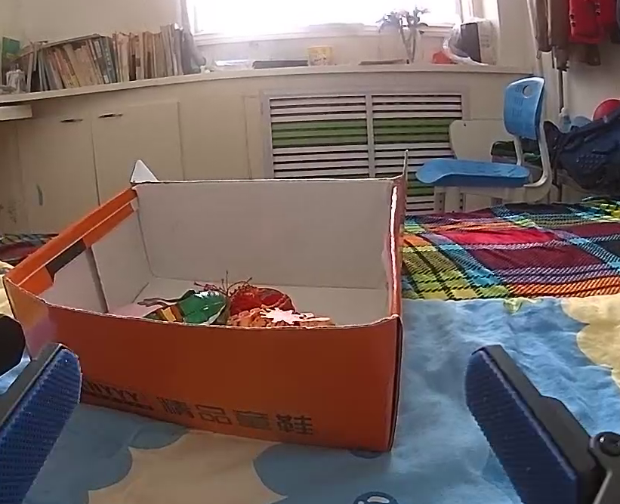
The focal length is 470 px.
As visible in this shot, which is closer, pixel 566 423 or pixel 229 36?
pixel 566 423

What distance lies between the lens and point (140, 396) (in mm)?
233

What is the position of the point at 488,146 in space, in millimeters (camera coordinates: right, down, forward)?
(785, -439, 1881)

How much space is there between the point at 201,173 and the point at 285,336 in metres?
1.81

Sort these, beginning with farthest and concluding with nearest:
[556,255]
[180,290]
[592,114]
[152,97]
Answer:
[152,97]
[592,114]
[556,255]
[180,290]

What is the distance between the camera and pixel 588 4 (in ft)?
3.46

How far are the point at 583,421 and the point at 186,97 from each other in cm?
189.3

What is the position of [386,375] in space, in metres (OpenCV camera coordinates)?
(0.034, 0.055, 0.200)

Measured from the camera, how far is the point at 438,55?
1929mm

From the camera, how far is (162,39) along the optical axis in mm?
1798

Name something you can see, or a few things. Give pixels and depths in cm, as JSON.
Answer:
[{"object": "red-and-blue plaid bedsheet", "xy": [538, 255], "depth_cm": 50.6}, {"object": "blue plastic chair", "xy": [475, 174], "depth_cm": 116.0}]

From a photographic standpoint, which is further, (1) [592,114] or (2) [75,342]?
(1) [592,114]

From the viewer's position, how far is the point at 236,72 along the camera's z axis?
5.914 feet

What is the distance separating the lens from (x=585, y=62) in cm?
125.9

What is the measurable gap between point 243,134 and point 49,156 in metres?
0.91

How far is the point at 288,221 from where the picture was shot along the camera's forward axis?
1.206 feet

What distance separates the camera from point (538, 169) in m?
1.21

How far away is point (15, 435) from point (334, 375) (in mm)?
147
